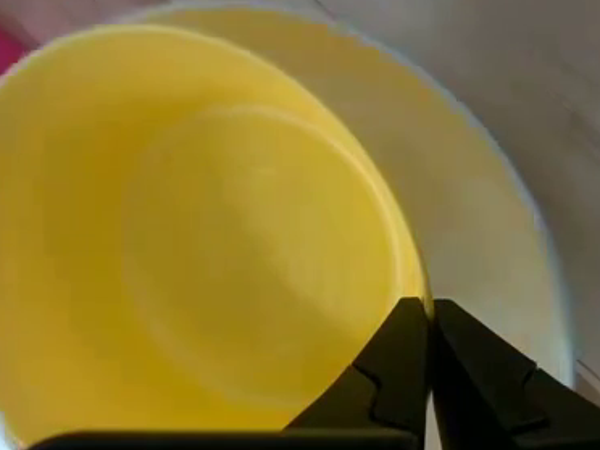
Query: Estimate how far from the lens the yellow bowl near (170, 221) is. Measure in cm.
Result: 16.4
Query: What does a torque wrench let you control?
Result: How tightly a bolt is turned
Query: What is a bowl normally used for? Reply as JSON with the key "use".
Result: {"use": "holding food"}
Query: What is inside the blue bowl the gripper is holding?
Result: The bowl in the gripper is yellow, not blue, and it looks empty.
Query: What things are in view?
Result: A yellow bowl, a paler round dish beneath it, black gripper fingers, a bit of something pink at the edge, and a greyish-brown surface.
